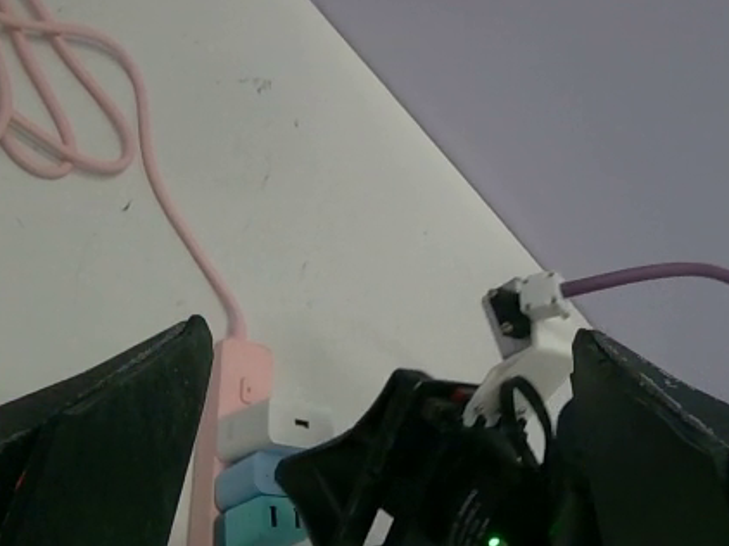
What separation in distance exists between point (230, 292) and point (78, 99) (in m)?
0.18

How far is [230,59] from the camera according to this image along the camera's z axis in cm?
63.8

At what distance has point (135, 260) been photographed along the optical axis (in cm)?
49.6

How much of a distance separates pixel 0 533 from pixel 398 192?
699 mm

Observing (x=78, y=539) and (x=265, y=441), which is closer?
(x=78, y=539)

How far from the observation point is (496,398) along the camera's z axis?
32.4 centimetres

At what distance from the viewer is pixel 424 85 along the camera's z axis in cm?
80.1

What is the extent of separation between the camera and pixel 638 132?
30.06 inches

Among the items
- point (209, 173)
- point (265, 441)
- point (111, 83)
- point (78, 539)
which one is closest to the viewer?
point (78, 539)

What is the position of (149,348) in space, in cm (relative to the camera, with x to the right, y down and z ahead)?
(-3.9, 1.4, 12.7)

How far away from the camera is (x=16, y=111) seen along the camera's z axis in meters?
0.46

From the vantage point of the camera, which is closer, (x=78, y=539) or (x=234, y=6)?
(x=78, y=539)

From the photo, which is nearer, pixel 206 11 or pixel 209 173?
pixel 209 173

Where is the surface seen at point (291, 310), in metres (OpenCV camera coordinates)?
(-0.062, 0.032, 0.587)

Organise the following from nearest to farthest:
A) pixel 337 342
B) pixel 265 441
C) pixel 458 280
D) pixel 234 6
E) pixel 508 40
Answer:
1. pixel 265 441
2. pixel 337 342
3. pixel 234 6
4. pixel 508 40
5. pixel 458 280

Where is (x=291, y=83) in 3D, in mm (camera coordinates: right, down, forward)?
(-74, -193, 692)

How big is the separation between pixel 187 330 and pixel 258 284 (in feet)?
1.42

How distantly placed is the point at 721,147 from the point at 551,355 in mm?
565

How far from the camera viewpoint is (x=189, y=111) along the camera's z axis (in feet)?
1.90

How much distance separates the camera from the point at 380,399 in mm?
331

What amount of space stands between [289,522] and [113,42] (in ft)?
1.27

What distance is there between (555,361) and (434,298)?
421 mm

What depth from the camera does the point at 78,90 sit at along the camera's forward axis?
0.51 m
